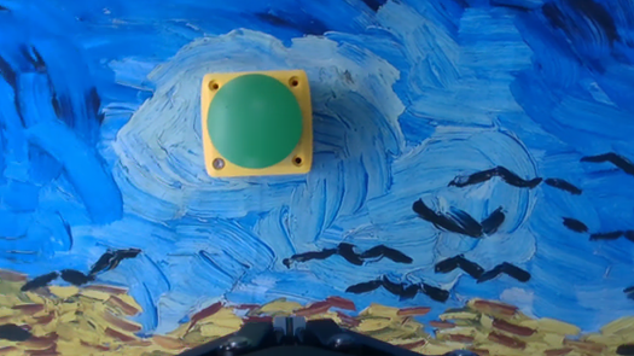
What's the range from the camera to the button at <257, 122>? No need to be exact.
Approximately 34 centimetres
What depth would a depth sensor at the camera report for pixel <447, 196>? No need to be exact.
Approximately 43 centimetres
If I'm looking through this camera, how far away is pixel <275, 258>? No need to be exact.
Approximately 43 centimetres
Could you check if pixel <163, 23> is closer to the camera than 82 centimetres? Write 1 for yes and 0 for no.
1
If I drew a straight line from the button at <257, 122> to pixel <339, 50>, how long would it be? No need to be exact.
Approximately 12 centimetres
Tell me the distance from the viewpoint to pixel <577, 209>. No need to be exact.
Approximately 44 centimetres
